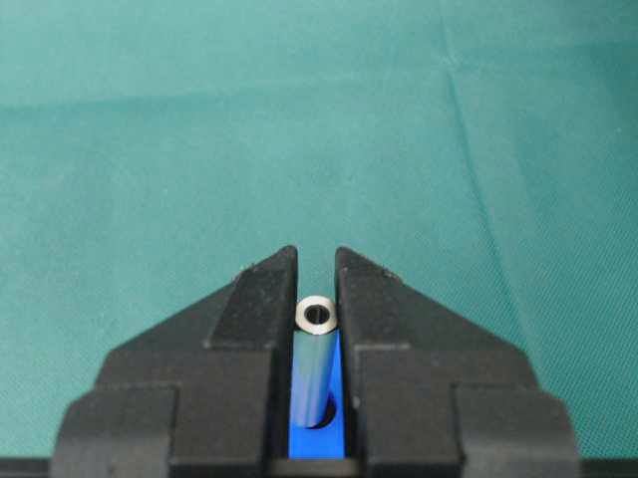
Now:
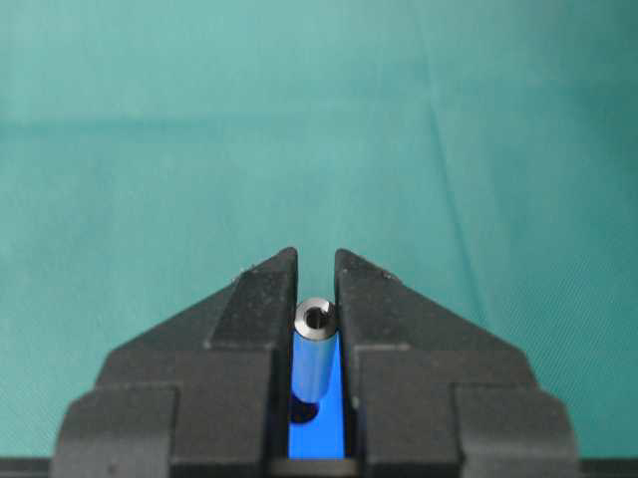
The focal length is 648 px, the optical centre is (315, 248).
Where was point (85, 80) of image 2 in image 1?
[78, 58]
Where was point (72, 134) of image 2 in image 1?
[66, 118]
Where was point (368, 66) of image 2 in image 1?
[380, 32]
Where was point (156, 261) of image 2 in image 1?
[157, 252]
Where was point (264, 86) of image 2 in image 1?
[269, 58]
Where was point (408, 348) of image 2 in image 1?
on the gripper
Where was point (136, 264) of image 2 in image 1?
[137, 256]
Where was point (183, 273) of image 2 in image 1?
[187, 264]
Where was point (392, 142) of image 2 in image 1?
[407, 115]
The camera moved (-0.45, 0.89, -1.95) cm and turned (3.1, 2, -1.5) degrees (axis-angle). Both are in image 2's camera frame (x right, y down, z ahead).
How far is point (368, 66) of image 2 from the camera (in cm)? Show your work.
Same point in image 1: (380, 32)
Lens distortion: small
With the camera's turn undone = (380, 32) rotated by (-3.1, -2, 1.5) degrees = (361, 72)
Disparity in x = 361 - 368 = -7 px, too small to triangulate
Depth by eye ≈ 34.9 cm
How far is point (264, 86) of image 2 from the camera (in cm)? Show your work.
Same point in image 1: (269, 58)
Lens distortion: small
With the camera's turn undone = (269, 58) rotated by (-3.1, -2, 1.5) degrees = (252, 94)
Disparity in x = 252 - 264 = -12 px
Pixels from centre = 252 - 315 = -63 px
Depth = (focal length · move right - pixels from centre · move ahead) / disparity = (648 · (-0.45) - (-63) · (-1.95)) / (-12) = (-291.6 - 122.85) / (-12) = -414.45 / (-12) = 34.5 cm
